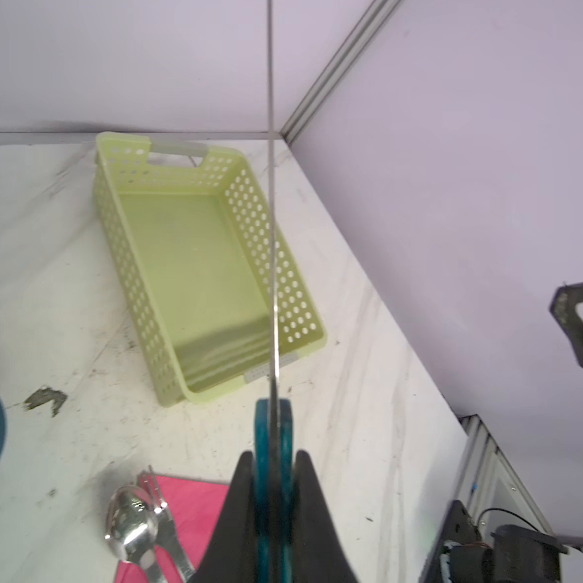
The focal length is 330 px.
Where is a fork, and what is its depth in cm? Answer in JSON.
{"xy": [168, 540], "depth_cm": 30.6}
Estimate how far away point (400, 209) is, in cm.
68.3
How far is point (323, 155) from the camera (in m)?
0.761
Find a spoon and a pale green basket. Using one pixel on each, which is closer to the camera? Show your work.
Spoon: pixel (132, 520), depth ≈ 28.3 cm
Pale green basket: pixel (184, 219), depth ≈ 48.2 cm
Depths: 28.3 < 48.2
Closer: spoon
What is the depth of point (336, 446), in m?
0.468
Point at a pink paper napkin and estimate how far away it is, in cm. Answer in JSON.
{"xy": [194, 500], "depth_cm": 33.4}
